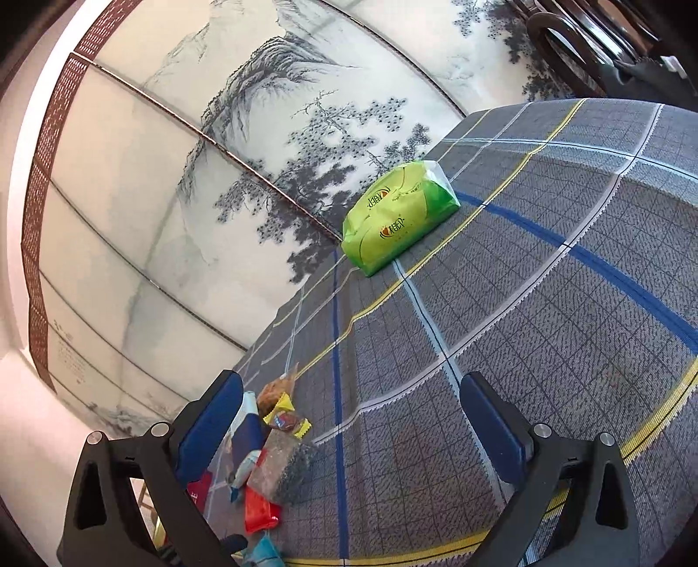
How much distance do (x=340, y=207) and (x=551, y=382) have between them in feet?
2.038

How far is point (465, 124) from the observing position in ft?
1.297

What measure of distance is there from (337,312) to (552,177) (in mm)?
282

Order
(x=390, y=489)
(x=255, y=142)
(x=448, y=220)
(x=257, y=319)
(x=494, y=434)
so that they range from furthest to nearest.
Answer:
1. (x=257, y=319)
2. (x=255, y=142)
3. (x=448, y=220)
4. (x=390, y=489)
5. (x=494, y=434)

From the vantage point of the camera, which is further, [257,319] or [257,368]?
[257,319]

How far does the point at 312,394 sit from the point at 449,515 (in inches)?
7.70

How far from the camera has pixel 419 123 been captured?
1.874ft

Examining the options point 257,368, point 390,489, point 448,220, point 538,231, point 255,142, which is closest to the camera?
point 390,489

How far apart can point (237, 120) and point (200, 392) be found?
1.035 meters

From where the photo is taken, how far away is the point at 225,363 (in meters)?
0.890

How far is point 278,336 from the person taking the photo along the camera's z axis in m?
0.498

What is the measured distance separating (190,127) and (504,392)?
0.783 metres

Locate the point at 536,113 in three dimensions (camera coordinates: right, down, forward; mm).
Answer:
(236, -230, 217)

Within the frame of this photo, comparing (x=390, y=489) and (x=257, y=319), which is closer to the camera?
(x=390, y=489)

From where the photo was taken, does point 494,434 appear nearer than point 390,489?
Yes

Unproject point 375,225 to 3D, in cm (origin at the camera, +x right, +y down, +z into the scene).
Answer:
(2.7, -7.4, 27.8)

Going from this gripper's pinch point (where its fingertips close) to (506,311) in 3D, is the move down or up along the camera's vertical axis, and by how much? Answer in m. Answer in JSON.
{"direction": "up", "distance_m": 0.027}

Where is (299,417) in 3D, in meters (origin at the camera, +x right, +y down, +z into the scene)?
(-0.050, 0.121, 0.245)

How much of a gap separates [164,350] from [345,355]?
37.39 inches

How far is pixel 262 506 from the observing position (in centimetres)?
17.3

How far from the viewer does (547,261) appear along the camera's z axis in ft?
0.426

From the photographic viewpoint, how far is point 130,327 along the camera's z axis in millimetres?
792

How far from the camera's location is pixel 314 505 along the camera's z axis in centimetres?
15.3

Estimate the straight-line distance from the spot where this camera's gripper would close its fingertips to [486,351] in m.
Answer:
0.076

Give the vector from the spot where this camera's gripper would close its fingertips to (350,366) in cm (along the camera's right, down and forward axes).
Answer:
(-0.1, 2.7, 10.6)

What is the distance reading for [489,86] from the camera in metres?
0.512

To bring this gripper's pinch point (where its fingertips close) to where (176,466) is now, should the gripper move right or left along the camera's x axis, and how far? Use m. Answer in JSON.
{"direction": "left", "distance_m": 0.050}
